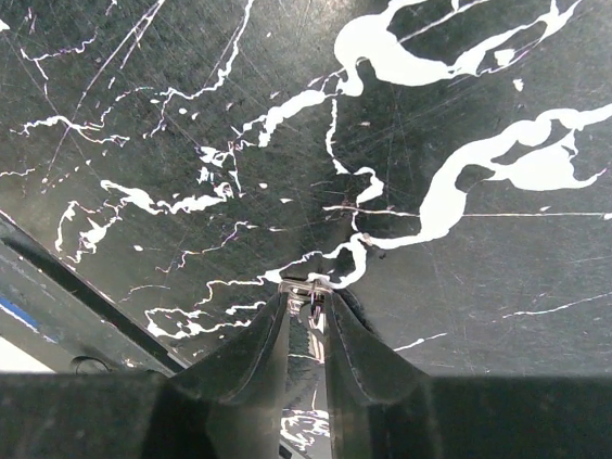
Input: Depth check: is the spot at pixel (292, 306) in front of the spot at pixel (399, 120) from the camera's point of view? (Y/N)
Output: N
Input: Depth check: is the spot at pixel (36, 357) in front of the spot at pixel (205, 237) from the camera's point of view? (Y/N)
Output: N
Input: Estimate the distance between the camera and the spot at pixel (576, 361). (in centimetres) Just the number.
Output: 14.6
